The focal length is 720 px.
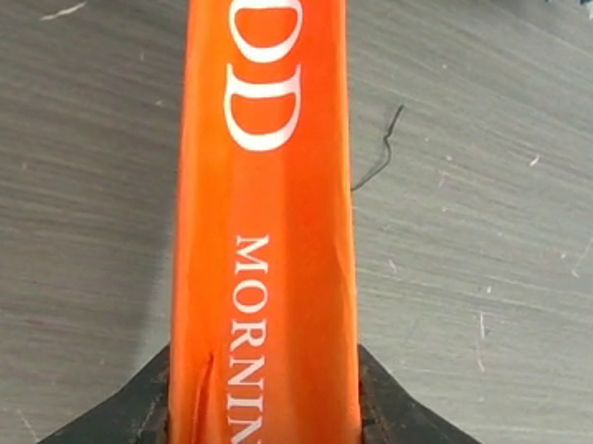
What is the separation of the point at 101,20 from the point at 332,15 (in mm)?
256

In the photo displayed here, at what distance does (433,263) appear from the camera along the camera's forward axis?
452mm

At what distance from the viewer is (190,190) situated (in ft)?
0.385

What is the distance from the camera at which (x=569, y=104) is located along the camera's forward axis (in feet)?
1.849

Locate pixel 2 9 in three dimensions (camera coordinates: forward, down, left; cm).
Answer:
(32.9, -9.7, 13.5)

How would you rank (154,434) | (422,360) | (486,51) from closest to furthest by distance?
(154,434), (422,360), (486,51)

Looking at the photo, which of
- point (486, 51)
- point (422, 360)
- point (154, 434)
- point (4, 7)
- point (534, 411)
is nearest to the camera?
point (154, 434)

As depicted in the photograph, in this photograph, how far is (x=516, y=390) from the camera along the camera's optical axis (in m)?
0.474

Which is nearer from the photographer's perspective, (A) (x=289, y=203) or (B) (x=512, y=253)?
(A) (x=289, y=203)

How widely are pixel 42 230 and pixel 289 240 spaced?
0.236 metres

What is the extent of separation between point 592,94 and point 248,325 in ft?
1.794

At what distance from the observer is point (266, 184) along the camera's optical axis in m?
0.117

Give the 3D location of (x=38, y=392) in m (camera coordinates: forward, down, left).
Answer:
(0.305, 0.075, 0.113)

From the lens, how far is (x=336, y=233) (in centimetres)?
11.4

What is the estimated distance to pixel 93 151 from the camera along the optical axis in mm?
341

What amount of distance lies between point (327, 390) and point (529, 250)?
435 mm

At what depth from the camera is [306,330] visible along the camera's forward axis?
10.7cm

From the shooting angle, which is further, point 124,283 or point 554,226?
point 554,226

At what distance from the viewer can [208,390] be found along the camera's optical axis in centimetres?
10.2

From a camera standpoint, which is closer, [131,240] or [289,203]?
[289,203]

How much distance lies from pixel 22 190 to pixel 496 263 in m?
0.310

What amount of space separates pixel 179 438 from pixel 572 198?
0.500 meters

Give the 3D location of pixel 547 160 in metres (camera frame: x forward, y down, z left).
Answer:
(0.536, -0.044, -0.185)
